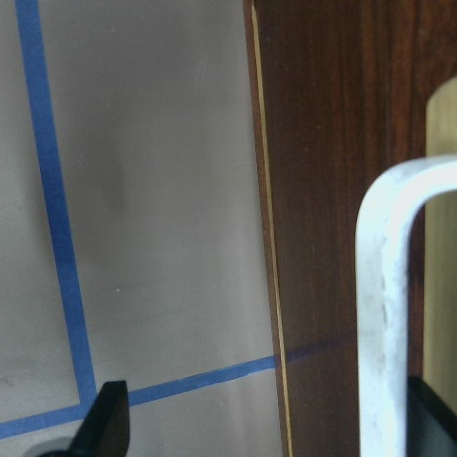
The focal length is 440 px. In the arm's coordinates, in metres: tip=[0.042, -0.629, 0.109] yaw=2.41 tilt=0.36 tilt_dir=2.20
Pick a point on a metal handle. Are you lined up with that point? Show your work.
Metal handle: at (384, 306)
Going straight down, the gripper lands at: (182, 294)
Offset right in the picture: about 0.016 m
Offset up in the picture: about 0.045 m (measured in the arm's xy plane; from this camera angle, the point appears below the landing spot)
Picture right, in the arm's axes = (cos(yaw), sin(yaw)) = (cos(2.41), sin(2.41)) = (-0.744, 0.668)
Picture up, in the arm's axes = (-sin(yaw), cos(yaw)) = (-0.668, -0.744)
Move = offset right * picture right + offset up * picture up = 0.016 * (-0.744, 0.668) + 0.045 * (-0.668, -0.744) = (-0.042, -0.023) m
Goal = tip + move = (0.042, -0.629) + (-0.042, -0.023) = (0.000, -0.652) m
Distance to move = sqrt((-0.042)^2 + (-0.023)^2) = 0.048 m
Lined up (within 0.02 m)? 0.048 >= 0.02, so no
